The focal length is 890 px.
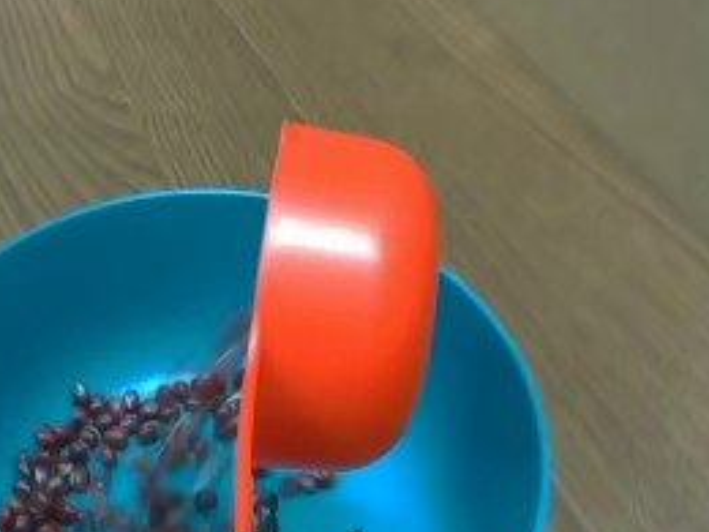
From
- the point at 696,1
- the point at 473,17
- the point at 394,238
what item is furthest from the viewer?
the point at 473,17

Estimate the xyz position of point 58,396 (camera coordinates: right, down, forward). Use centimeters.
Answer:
(-9.5, 4.2, 27.6)

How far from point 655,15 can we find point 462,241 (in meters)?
0.158

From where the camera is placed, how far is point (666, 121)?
481 millimetres

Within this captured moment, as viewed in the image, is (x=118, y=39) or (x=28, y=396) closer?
(x=28, y=396)

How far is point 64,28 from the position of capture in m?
0.532

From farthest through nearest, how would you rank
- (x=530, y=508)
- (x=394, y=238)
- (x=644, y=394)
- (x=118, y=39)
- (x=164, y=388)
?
1. (x=118, y=39)
2. (x=644, y=394)
3. (x=164, y=388)
4. (x=530, y=508)
5. (x=394, y=238)

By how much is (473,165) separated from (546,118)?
73mm

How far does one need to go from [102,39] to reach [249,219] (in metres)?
0.303

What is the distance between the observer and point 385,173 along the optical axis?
15.1 cm

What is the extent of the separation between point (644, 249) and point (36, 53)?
0.354 metres

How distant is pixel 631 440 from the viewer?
1.199 feet

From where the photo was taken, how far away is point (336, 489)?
281 mm

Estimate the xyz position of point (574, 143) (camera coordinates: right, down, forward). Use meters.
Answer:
(0.122, -0.068, 0.518)

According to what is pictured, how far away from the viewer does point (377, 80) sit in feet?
1.768

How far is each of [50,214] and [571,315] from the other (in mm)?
247

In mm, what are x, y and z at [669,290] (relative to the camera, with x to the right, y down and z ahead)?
(149, 12, 438)

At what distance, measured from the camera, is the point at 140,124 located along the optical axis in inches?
18.63

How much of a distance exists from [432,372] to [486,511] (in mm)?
48

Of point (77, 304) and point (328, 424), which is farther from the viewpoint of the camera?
point (77, 304)

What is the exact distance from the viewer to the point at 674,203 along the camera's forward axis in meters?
0.485

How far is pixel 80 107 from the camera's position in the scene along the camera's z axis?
476mm
